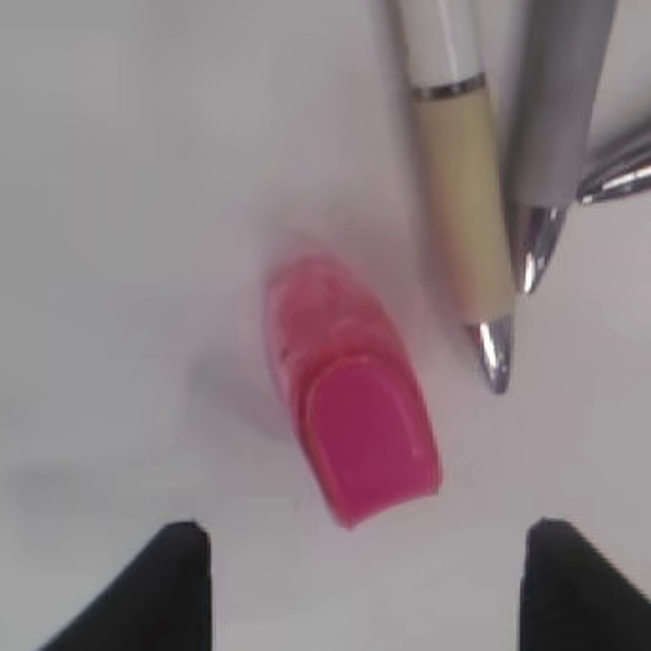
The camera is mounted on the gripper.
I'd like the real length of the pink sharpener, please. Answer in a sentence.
I'd guess 4.3cm.
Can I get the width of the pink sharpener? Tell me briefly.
The pink sharpener: about 1.8cm.
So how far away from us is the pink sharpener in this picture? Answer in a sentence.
I'd estimate 12.7cm.
